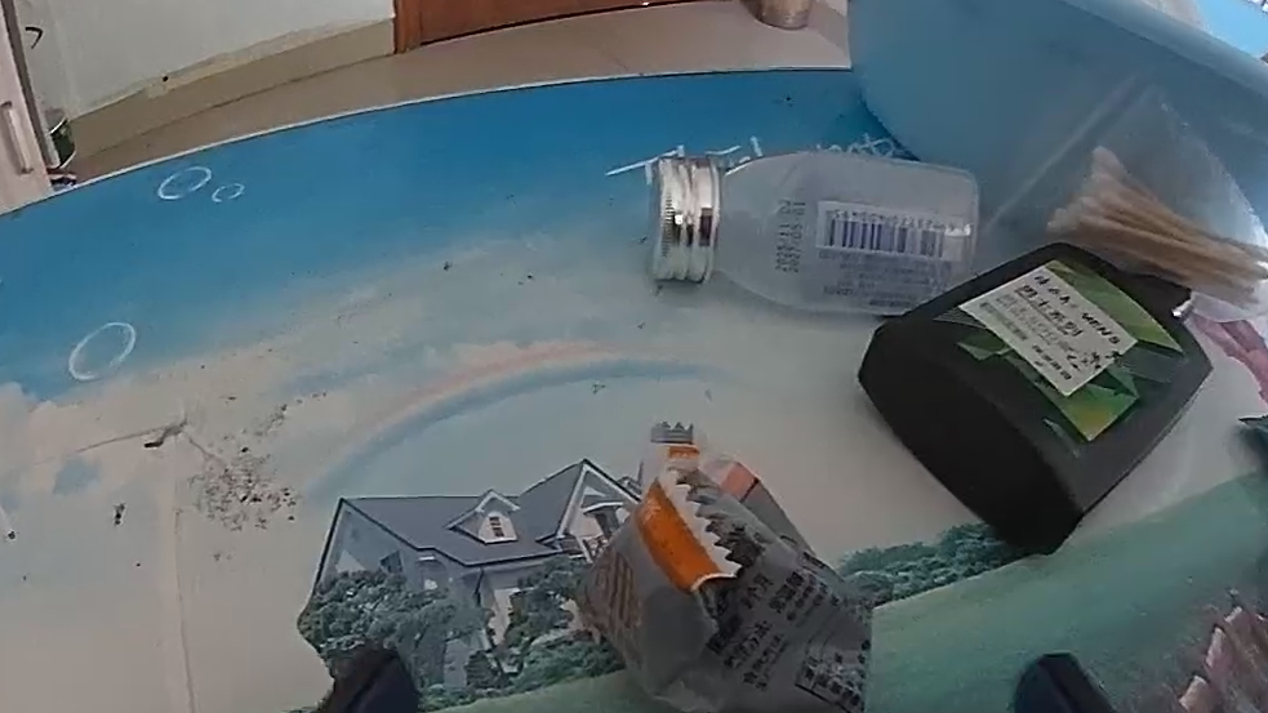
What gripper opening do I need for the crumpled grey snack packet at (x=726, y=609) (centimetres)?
3.1 centimetres.
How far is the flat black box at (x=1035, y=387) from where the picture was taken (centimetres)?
15.6 centimetres.
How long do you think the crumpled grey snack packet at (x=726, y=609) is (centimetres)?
4.6 centimetres.
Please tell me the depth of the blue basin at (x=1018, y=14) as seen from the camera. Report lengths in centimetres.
17.7 centimetres.
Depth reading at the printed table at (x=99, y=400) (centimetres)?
14.9 centimetres.
